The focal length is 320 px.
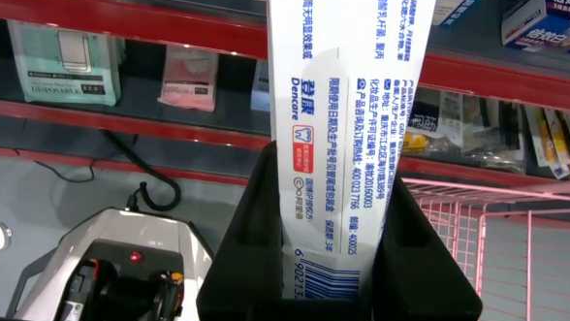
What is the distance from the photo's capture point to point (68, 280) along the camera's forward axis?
88.0 cm

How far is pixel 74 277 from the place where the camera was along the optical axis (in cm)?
88.9

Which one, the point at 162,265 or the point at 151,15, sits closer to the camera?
the point at 151,15

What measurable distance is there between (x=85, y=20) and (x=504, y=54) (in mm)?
413

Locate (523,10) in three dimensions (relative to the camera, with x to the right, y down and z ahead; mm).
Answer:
(234, -147, 300)

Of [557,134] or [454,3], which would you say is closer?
[454,3]

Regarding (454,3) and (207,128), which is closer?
(454,3)

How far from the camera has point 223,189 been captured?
3.801 ft

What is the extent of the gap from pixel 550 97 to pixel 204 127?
595 millimetres

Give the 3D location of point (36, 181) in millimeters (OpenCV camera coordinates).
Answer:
(-874, 75, 1123)

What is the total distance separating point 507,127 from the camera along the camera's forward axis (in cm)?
70.8

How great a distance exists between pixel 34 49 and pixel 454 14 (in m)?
0.744

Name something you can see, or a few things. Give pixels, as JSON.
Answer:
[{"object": "pink wire cart", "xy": [527, 248]}]

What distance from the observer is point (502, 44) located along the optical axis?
12.59 inches

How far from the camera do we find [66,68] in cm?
64.1

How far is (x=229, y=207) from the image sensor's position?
1151 mm

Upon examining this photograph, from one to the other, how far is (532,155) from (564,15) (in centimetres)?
58.9

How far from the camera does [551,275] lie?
47.89 inches
